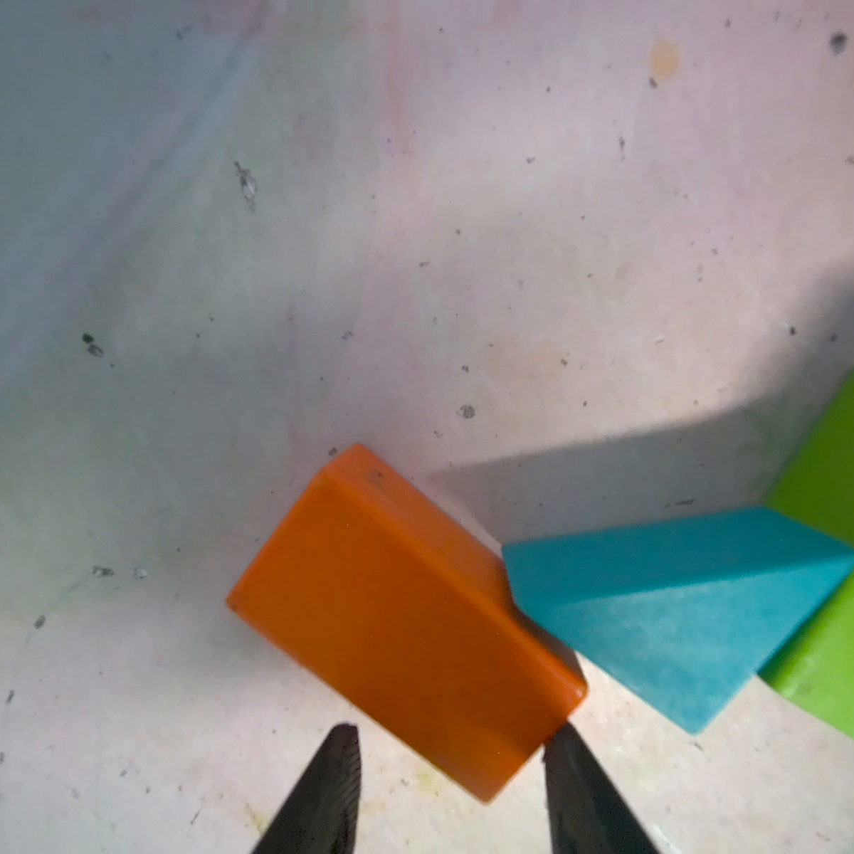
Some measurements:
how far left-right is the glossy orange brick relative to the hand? 1.4 centimetres left
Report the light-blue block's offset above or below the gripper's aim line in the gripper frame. 3.0 centimetres up
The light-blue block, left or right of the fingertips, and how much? 3.7 centimetres right
